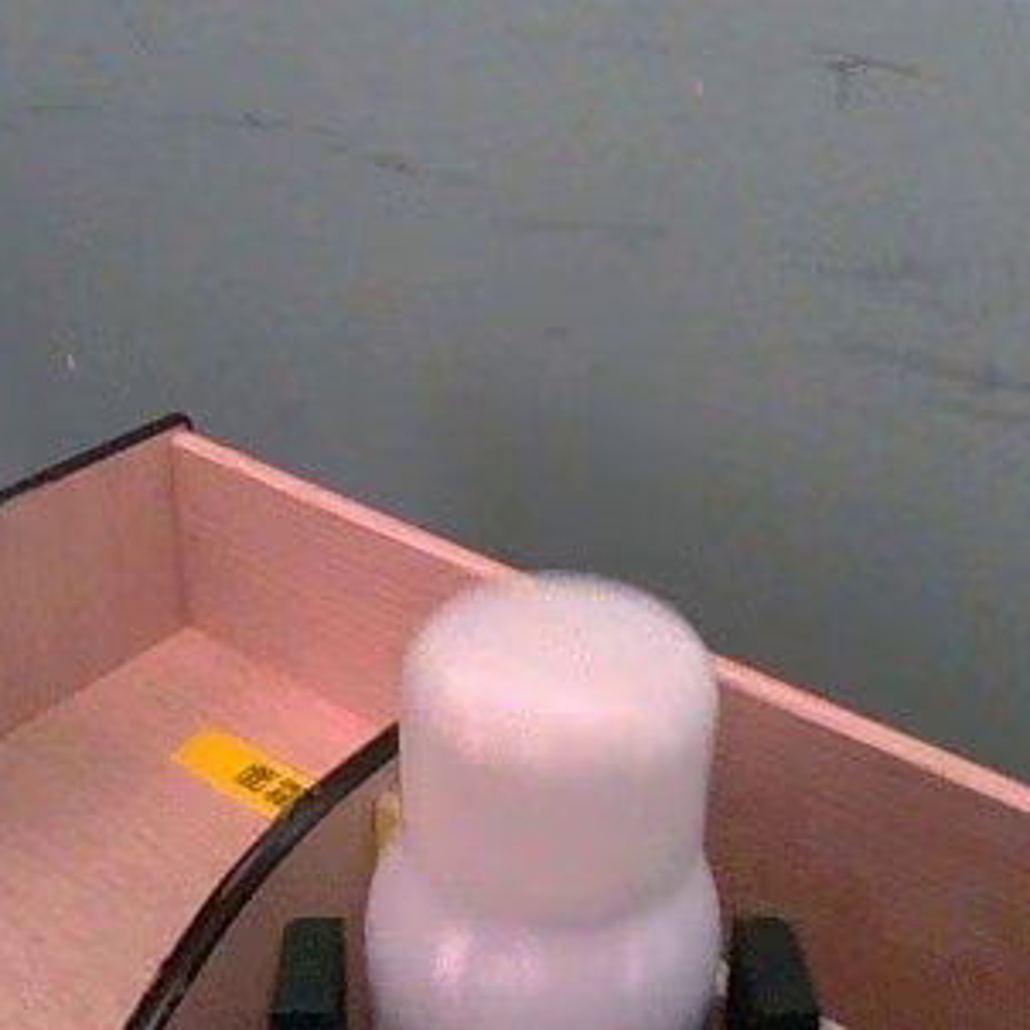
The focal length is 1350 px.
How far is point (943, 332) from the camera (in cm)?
28.6
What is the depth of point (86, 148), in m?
0.427
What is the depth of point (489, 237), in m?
0.347
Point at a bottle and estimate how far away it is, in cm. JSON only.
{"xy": [547, 854], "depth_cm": 14.0}
